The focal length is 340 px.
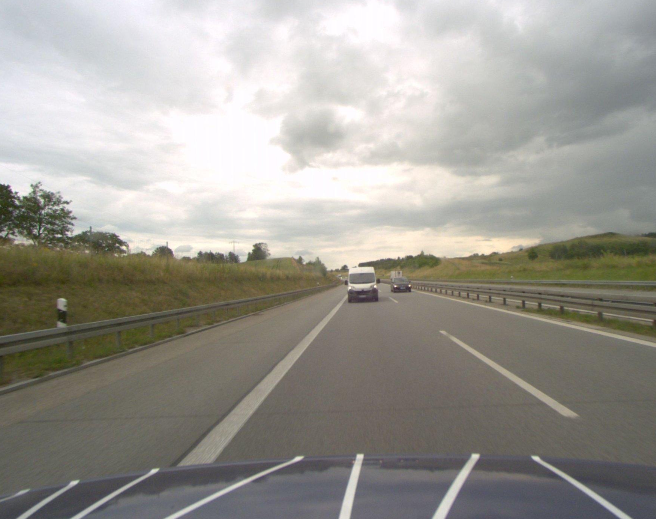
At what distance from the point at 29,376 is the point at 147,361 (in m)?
1.97

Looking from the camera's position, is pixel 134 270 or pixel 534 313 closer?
pixel 534 313

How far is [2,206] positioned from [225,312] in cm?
3334

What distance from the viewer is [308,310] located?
62.9 ft

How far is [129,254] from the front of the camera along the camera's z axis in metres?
17.2

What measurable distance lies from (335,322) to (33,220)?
41789 mm

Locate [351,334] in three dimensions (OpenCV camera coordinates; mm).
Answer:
(761, 2266, 10081)

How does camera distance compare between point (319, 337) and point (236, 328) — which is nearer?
point (319, 337)

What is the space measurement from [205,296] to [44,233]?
101ft

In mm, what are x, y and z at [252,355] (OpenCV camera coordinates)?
(-1716, 2241, 8024)

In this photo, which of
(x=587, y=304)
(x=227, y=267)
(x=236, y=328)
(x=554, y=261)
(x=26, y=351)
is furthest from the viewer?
(x=554, y=261)

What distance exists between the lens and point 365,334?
32.9 ft

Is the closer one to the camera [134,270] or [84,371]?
[84,371]

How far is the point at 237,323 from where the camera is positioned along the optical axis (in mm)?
14953

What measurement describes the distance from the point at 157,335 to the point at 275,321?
188 inches

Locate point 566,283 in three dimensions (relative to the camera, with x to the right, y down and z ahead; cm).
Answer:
(2522, 254, 3348)

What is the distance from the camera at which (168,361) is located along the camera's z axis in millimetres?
7934

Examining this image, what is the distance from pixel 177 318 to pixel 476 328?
367 inches

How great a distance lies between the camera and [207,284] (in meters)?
20.2

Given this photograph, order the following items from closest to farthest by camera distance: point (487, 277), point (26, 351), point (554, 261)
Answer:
point (26, 351), point (554, 261), point (487, 277)

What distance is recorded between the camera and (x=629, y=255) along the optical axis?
105 ft

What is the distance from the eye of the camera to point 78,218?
4334cm

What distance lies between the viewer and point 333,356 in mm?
7442
